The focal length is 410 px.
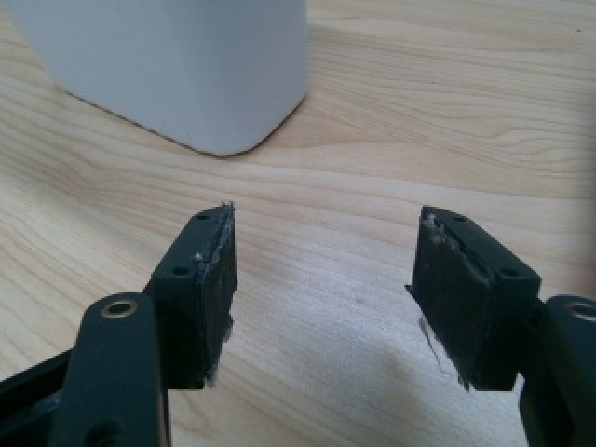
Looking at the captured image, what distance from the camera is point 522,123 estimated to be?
0.178 meters

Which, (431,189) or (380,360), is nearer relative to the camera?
(380,360)

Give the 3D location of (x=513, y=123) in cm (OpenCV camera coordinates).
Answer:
(9.5, -4.4, 17.8)

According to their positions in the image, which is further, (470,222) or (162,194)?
(162,194)

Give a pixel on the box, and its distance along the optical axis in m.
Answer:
[179,64], 0.140 m

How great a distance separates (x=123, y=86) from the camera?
0.173 m

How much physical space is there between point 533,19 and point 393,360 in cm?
21.4

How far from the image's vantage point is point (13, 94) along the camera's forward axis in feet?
0.738

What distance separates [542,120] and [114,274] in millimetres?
189

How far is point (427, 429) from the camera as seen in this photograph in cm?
11.0

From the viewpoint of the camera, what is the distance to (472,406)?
0.113 metres

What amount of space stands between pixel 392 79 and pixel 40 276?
0.180 meters

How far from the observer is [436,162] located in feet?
0.551

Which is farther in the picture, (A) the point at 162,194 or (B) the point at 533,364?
(A) the point at 162,194

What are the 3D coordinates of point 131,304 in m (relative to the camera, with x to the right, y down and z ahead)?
(-0.028, 0.014, 0.067)

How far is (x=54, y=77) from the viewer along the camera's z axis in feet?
0.686

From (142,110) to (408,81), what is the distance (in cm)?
12.8

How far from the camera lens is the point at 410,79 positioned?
0.664ft
